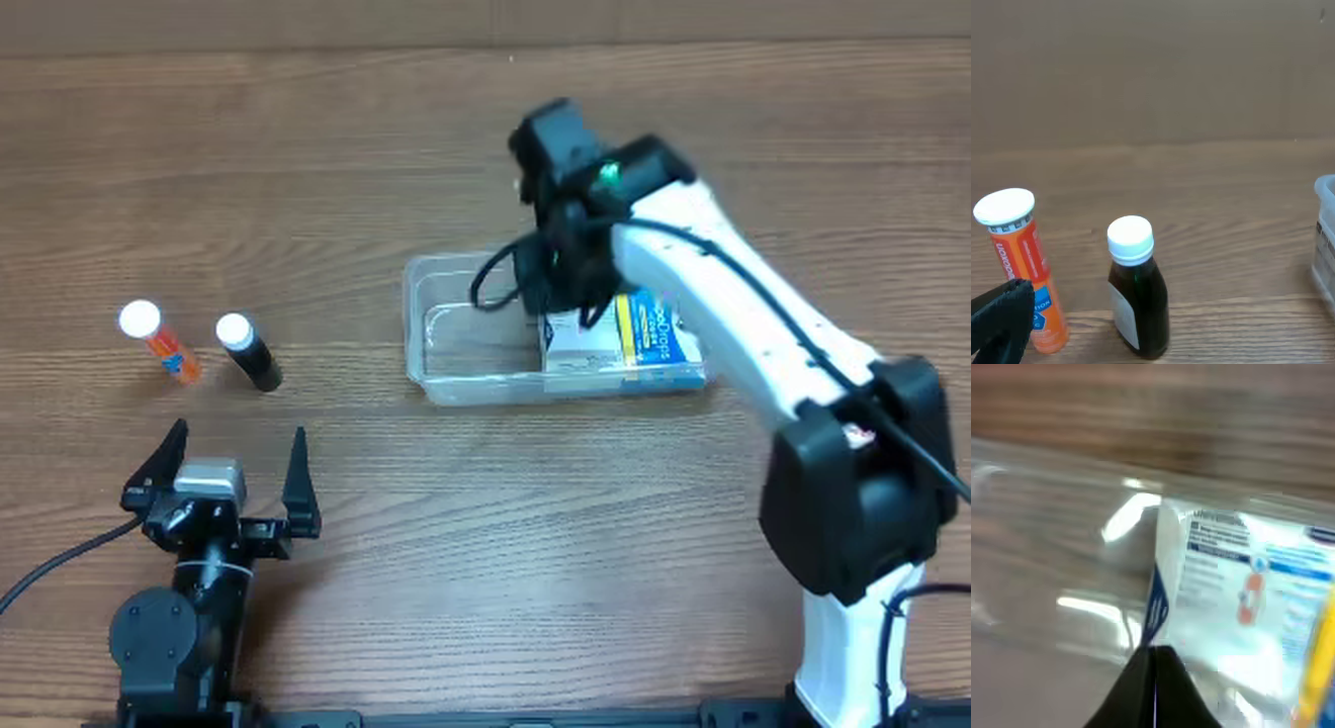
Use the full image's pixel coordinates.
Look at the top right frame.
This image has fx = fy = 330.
* **the tube @ column 1016, row 264 depth value:** 215 millimetres
* **farther from viewpoint the point at column 1083, row 188 vs the point at column 1326, row 125:** the point at column 1326, row 125
* **nearest pick (the bottle @ column 1138, row 293, the point at column 1062, row 201):** the bottle @ column 1138, row 293
